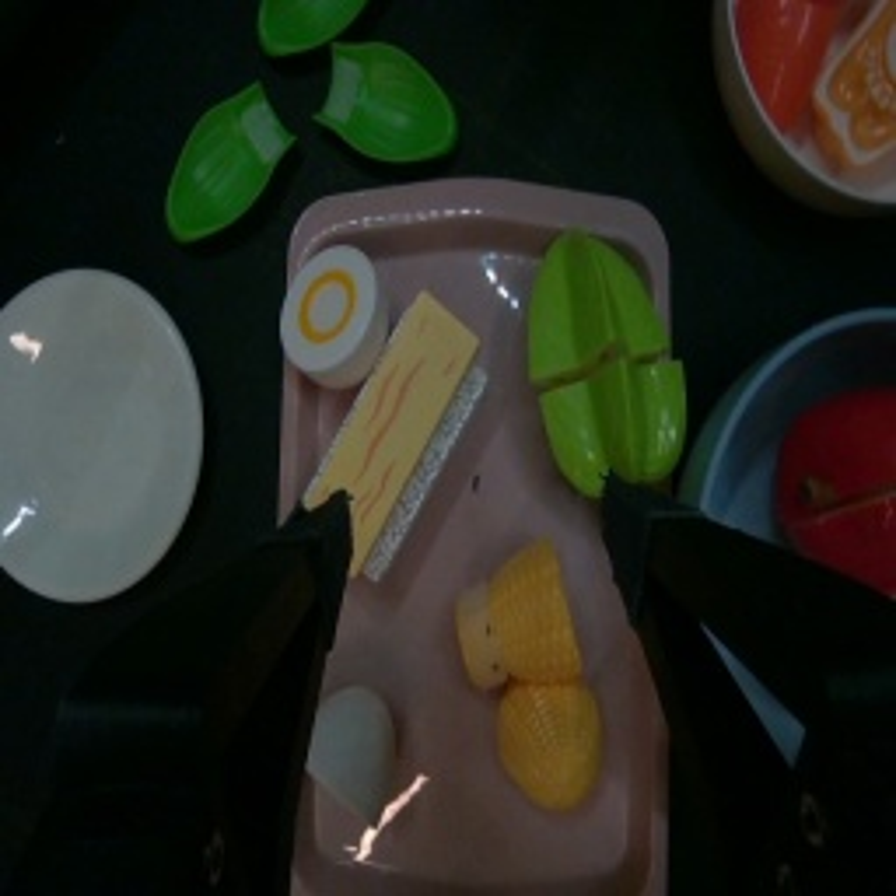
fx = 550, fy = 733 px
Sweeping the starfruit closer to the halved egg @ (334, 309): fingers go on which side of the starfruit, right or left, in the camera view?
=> right
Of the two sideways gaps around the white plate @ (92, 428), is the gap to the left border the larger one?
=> no
